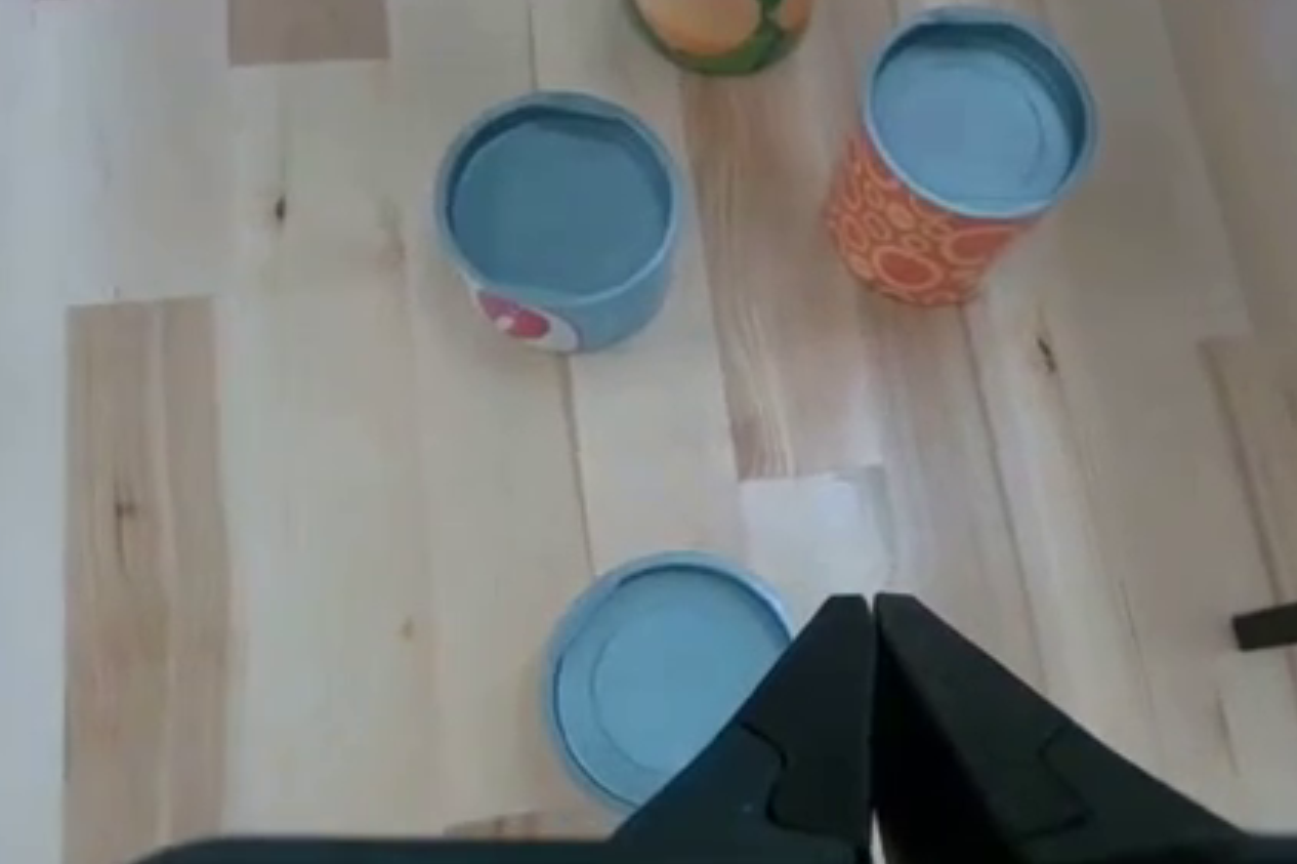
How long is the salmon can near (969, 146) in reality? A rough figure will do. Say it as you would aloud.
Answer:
Three inches
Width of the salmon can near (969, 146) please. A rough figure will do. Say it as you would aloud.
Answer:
Two inches
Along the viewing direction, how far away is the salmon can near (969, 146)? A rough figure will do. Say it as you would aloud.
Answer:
Eleven inches
